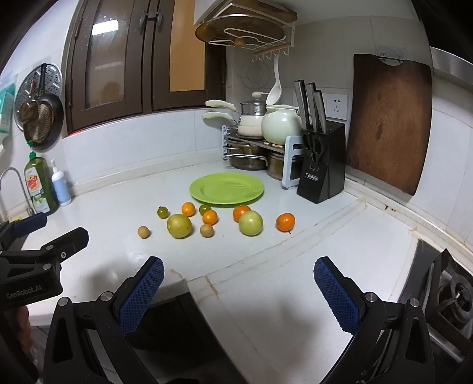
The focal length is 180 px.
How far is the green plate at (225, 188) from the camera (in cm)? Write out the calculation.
True size ≈ 21.7 cm
Opposite edges: (189, 188), (263, 188)
Size in pixels = 263 - 189 = 74 px
Depth = focal length × true size / size in pixels = 180 × 21.7 / 74 = 52.8 cm
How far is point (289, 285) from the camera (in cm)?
25.5
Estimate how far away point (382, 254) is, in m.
0.290
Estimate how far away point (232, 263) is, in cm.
30.0
